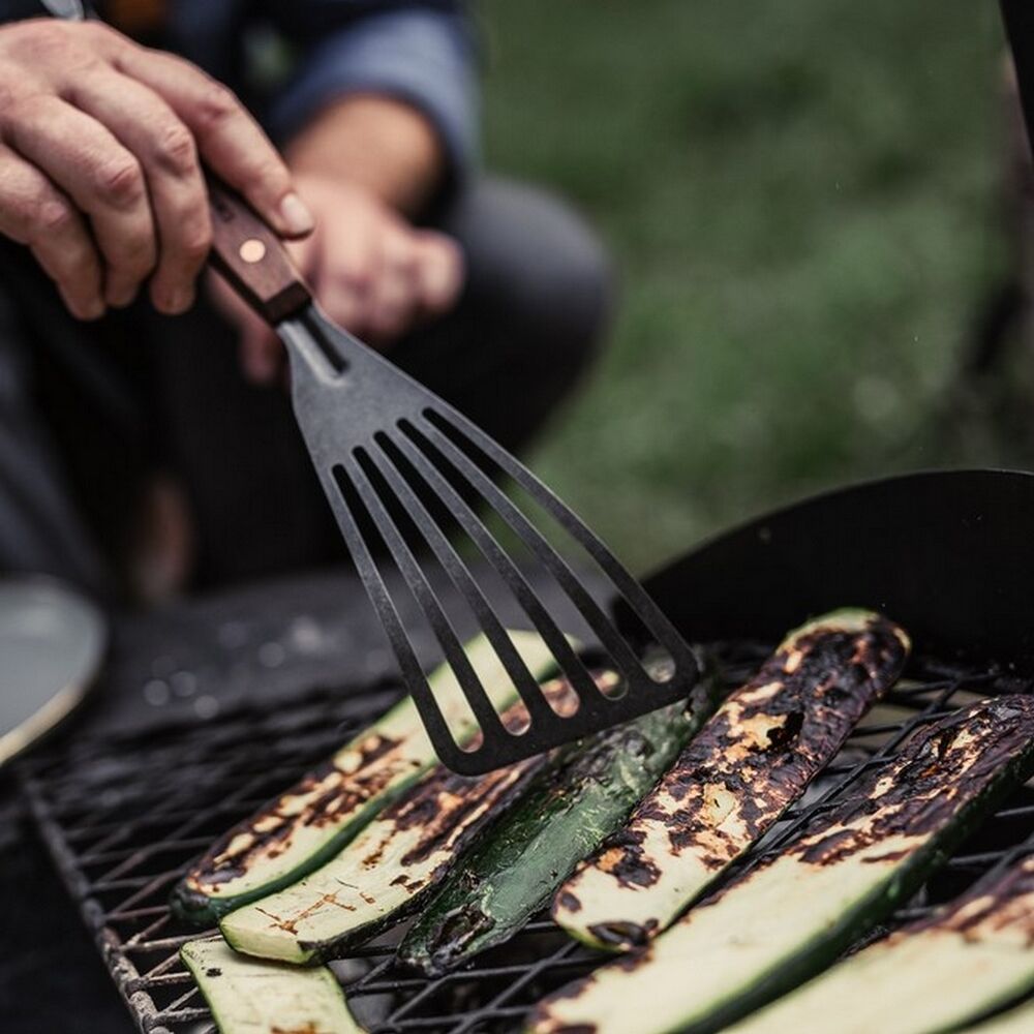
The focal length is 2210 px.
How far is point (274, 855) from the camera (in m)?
0.68
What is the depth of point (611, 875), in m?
0.61
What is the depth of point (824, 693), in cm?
68.1
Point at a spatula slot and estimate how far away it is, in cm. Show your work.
Location: (495, 552)
Endpoints: (404, 420), (597, 697)
Span in the image = √((597 - 404)² + (697 - 420)²) = 338 px
True span ≈ 10.1 cm
Distance from the camera = focal length · true span / span in the image = 2210 · 10.1 / 338 = 66.0 cm
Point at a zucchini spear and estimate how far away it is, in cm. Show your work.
Location: (342, 793)
Endpoints: (181, 914), (541, 641)
Span in the image = √((541 - 181)² + (914 - 641)²) = 452 px
True span ≈ 14.4 cm
Distance from the camera = focal length · true span / span in the image = 2210 · 14.4 / 452 = 70.4 cm
